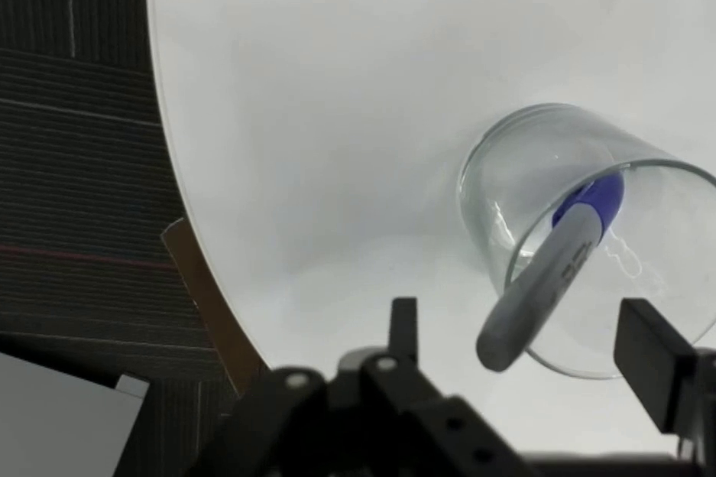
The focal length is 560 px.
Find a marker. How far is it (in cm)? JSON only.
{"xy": [588, 209], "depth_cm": 21.5}
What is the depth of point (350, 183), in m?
0.25
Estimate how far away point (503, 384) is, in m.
0.32
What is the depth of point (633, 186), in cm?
26.9
